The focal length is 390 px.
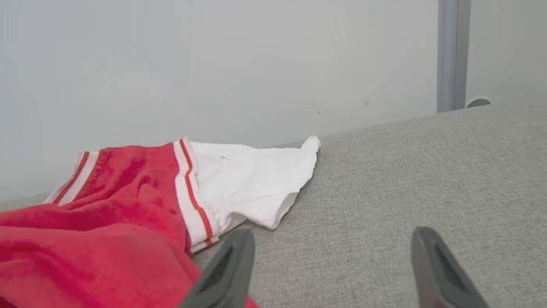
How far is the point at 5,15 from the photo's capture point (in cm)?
45.3

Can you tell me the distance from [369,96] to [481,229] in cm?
30.6

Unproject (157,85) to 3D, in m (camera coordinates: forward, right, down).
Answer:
(0.492, -0.139, -0.081)

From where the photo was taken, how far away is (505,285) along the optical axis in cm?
18.3

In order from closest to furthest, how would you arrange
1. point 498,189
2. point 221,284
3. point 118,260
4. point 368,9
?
point 221,284, point 118,260, point 498,189, point 368,9

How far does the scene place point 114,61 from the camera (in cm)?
47.7

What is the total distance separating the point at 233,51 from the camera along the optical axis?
0.472 metres

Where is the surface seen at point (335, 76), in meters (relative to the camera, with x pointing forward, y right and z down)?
(0.487, 0.078, -0.097)

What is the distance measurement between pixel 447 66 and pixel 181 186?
40.9 cm

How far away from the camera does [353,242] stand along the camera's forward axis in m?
0.231

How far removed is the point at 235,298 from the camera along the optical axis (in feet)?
0.281

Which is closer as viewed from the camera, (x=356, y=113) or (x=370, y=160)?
(x=370, y=160)

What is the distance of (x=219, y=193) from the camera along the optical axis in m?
0.297

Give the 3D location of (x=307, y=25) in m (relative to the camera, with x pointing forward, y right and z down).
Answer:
(0.459, 0.040, -0.150)

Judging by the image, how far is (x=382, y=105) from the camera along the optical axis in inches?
19.89

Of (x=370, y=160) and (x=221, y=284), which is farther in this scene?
(x=370, y=160)

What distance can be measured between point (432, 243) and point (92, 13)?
467 mm

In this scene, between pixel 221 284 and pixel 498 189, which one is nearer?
pixel 221 284

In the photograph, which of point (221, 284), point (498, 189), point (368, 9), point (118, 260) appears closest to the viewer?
point (221, 284)

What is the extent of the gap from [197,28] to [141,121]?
0.456 ft

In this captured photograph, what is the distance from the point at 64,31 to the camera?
0.461 m

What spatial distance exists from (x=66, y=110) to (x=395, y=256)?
0.446 m

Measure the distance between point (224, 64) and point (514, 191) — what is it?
13.77 inches
